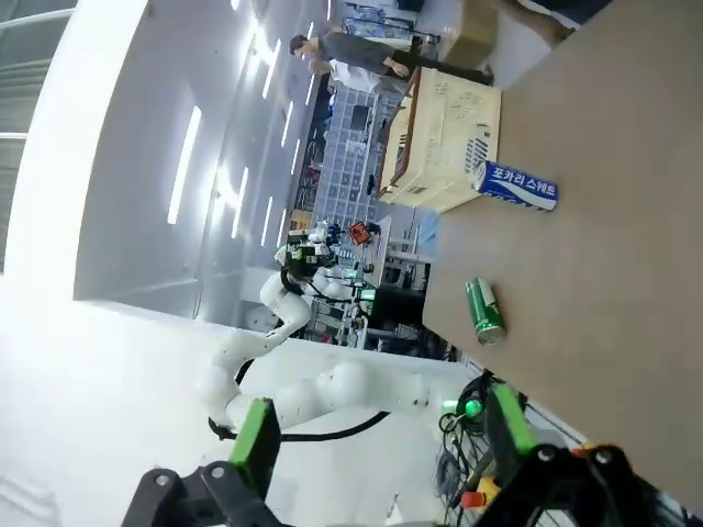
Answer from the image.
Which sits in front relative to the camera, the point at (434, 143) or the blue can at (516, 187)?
I'd say the blue can at (516, 187).
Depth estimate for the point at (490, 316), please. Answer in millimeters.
Its depth is about 643 millimetres.
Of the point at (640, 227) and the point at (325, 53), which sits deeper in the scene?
That would be the point at (325, 53).
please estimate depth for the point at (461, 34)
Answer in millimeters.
The depth is 3610 millimetres.
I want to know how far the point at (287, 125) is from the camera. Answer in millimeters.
The point at (287, 125) sits about 5602 millimetres away.
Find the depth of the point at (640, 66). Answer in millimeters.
The point at (640, 66) sits about 336 millimetres away.
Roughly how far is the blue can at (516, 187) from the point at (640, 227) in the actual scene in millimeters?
Just about 206 millimetres.
